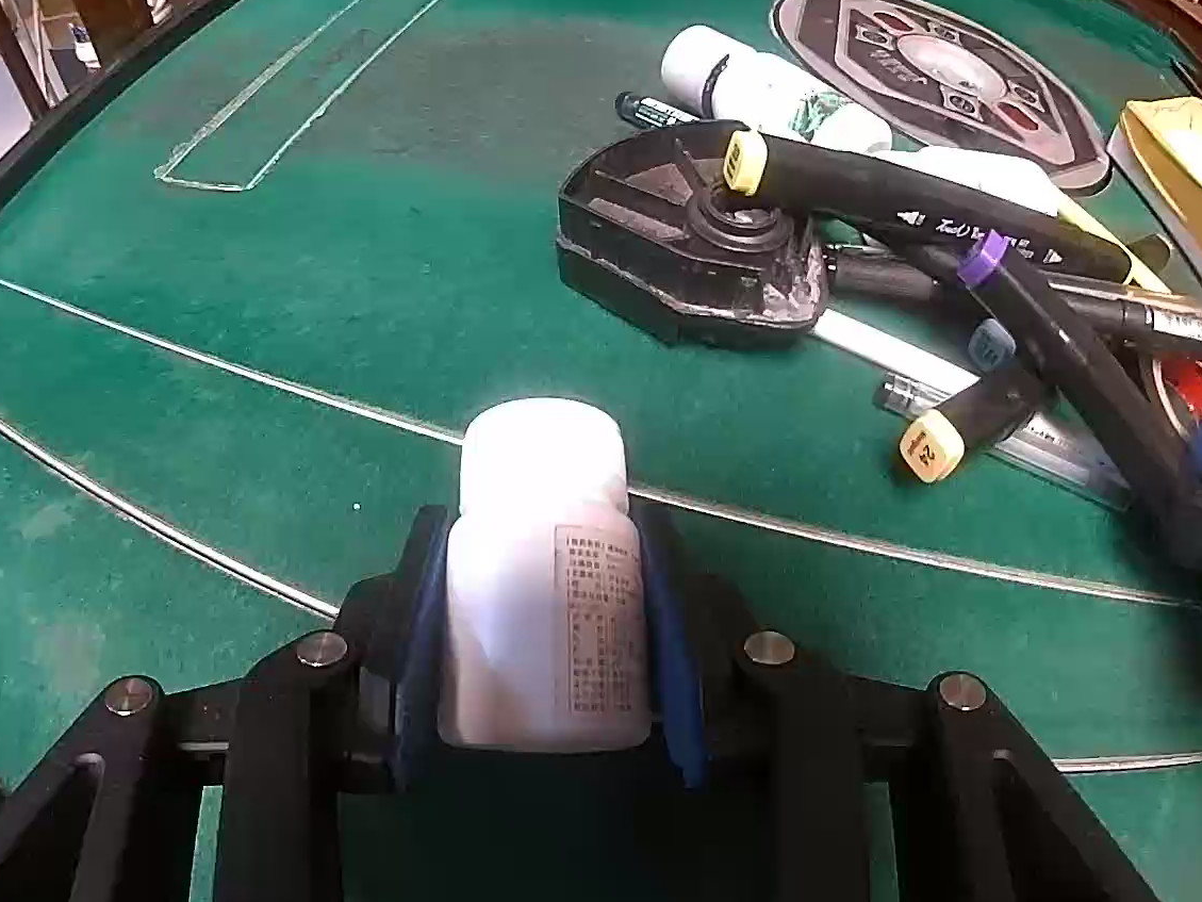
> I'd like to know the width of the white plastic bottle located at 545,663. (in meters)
0.030m.
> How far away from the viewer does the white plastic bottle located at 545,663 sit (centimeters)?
8.3cm.
